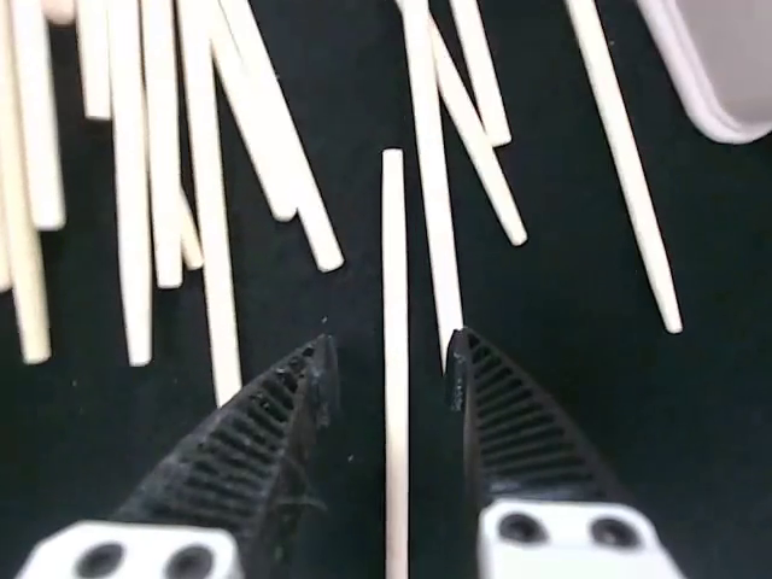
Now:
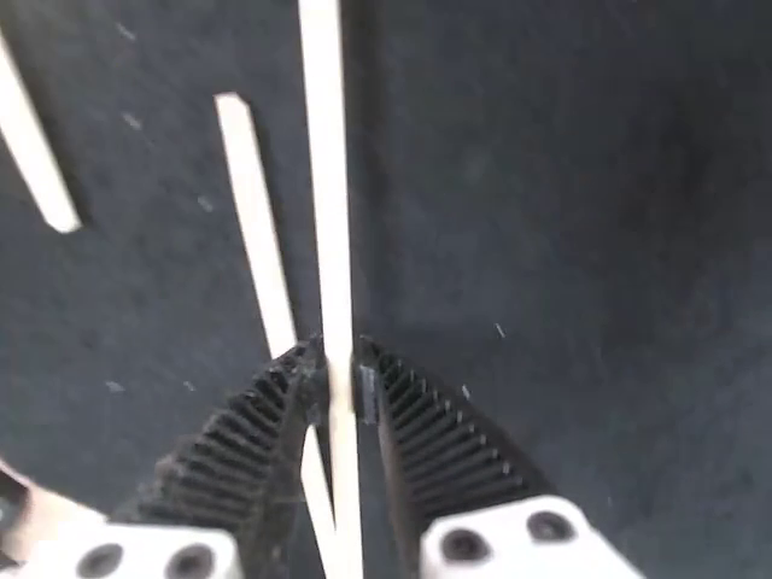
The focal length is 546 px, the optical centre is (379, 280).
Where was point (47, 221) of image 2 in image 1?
hidden
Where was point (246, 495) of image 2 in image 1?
on the gripper
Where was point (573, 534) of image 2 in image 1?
on the gripper
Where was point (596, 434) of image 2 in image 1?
out of view
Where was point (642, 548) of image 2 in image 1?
out of view
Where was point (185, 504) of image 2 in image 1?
on the gripper
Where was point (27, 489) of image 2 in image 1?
out of view
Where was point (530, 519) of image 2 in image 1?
on the gripper
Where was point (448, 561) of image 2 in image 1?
on the gripper
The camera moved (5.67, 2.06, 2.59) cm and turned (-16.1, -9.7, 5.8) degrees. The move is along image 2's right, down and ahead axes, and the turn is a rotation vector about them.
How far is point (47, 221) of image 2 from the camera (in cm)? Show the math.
In image 1: hidden, so can't triangulate
Estimated depth ≈ 11.6 cm
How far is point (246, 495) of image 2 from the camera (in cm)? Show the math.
In image 1: it moves with the camera, so can't triangulate
Estimated depth ≈ 8.6 cm
